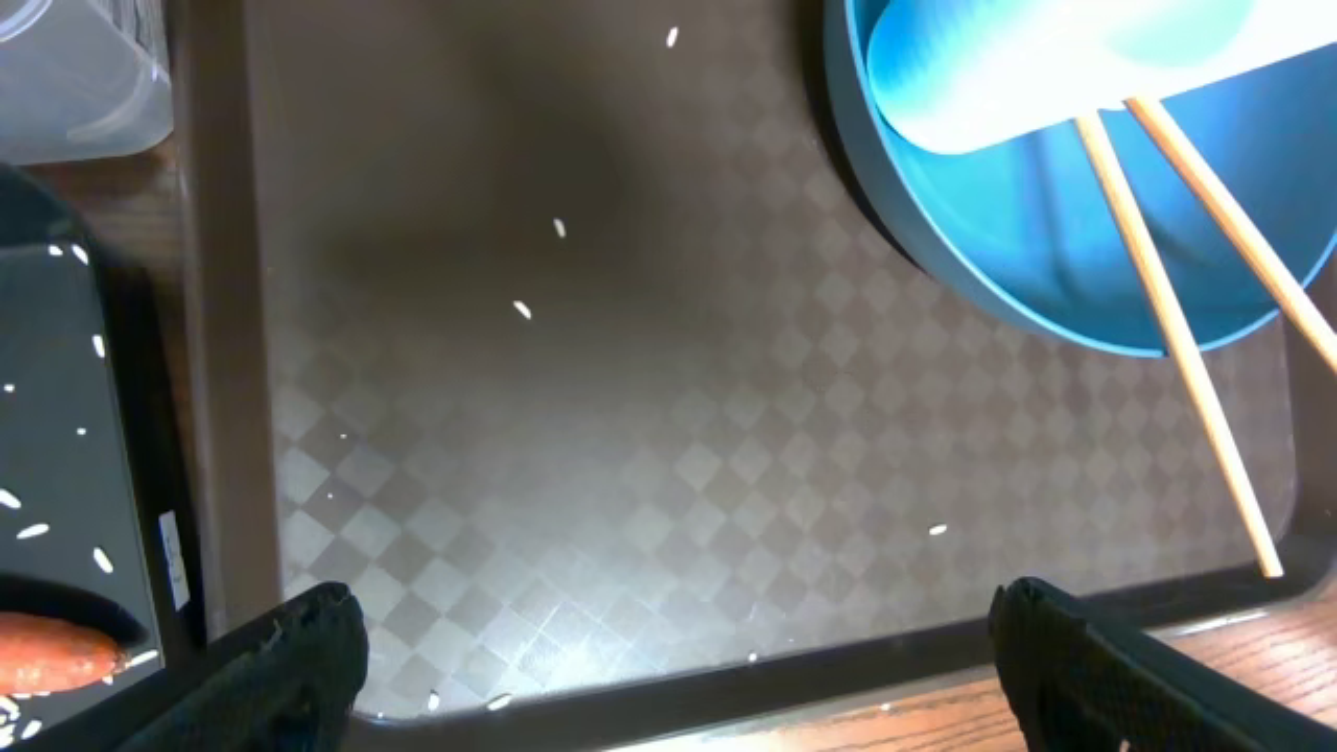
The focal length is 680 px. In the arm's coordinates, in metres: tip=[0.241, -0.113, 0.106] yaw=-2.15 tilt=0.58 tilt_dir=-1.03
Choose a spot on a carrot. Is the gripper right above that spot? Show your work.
Carrot: pixel (57, 656)
Where the gripper would land: (565, 510)
Offset right in the picture ≈ -0.120 m
Offset up in the picture ≈ -0.030 m
Picture right, in the arm's axes = (cos(yaw), sin(yaw)) = (cos(-2.15), sin(-2.15)) = (-0.547, -0.837)
Picture up, in the arm's axes = (-sin(yaw), cos(yaw)) = (0.837, -0.547)
Move = offset right * picture right + offset up * picture up = -0.120 * (-0.547, -0.837) + (-0.030) * (0.837, -0.547) = (0.041, 0.117) m
New position = tip + move = (0.241, -0.113) + (0.041, 0.117) = (0.282, 0.004) m
Length of the move = sqrt(0.041^2 + 0.117^2) = 0.124 m
Lined up (within 0.02 m)? 0.124 >= 0.02, so no
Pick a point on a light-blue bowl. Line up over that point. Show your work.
Light-blue bowl: pixel (995, 212)
Where the gripper would land: (565, 510)
Offset right in the picture ≈ 0.151 m
Offset up in the picture ≈ 0.105 m
Picture right, in the arm's axes = (cos(yaw), sin(yaw)) = (cos(-2.15), sin(-2.15)) = (-0.547, -0.837)
Picture up, in the arm's axes = (-sin(yaw), cos(yaw)) = (0.837, -0.547)
Move = offset right * picture right + offset up * picture up = 0.151 * (-0.547, -0.837) + 0.105 * (0.837, -0.547) = (0.005, -0.184) m
New position = tip + move = (0.241, -0.113) + (0.005, -0.184) = (0.246, -0.297) m
Length of the move = sqrt(0.005^2 + (-0.184)^2) = 0.184 m
Lined up to begin with (within 0.02 m)? 0.184 >= 0.02, so no
